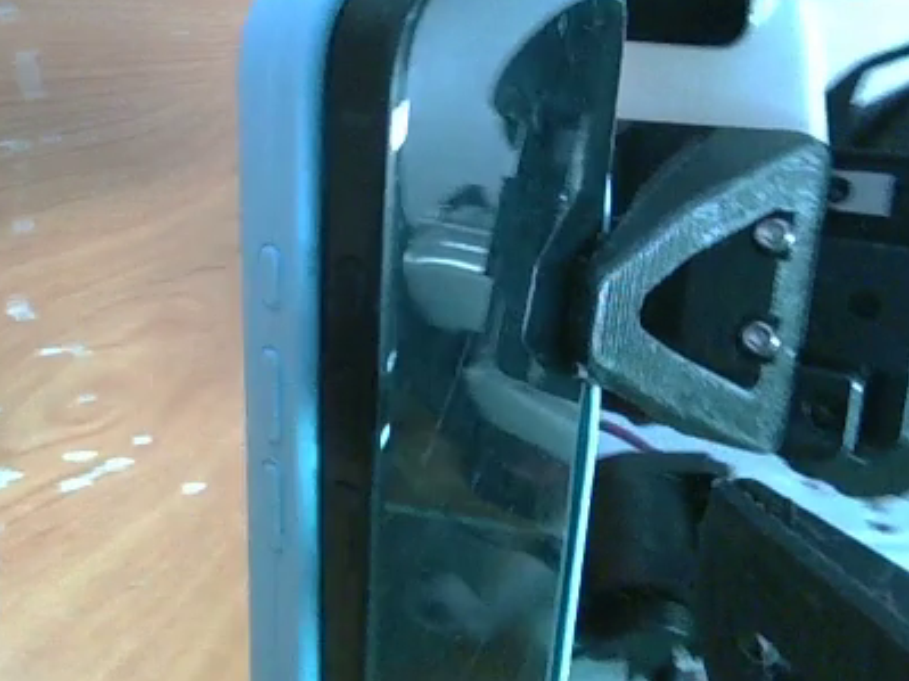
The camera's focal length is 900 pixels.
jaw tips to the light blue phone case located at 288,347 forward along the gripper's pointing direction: 0.008 meters
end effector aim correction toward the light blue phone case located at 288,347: 0.006 meters to the left, 0.019 meters up
